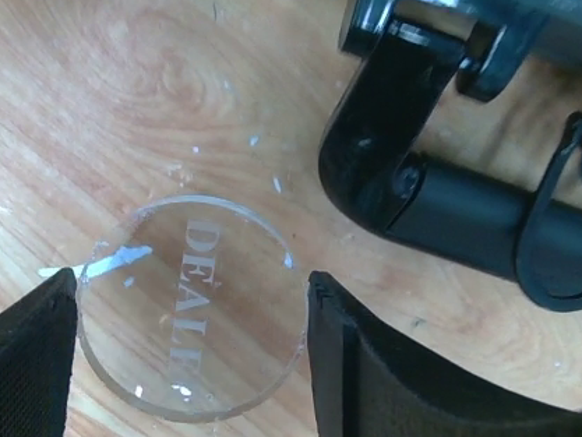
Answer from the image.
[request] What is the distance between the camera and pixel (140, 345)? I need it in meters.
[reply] 0.171 m
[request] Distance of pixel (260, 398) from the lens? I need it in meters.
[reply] 0.179 m
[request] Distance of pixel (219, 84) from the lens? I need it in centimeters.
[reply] 16.3 cm
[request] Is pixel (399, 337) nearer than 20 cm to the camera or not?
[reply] yes
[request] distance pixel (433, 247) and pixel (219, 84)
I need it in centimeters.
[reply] 7.2 cm
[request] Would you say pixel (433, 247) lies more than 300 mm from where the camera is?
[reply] no
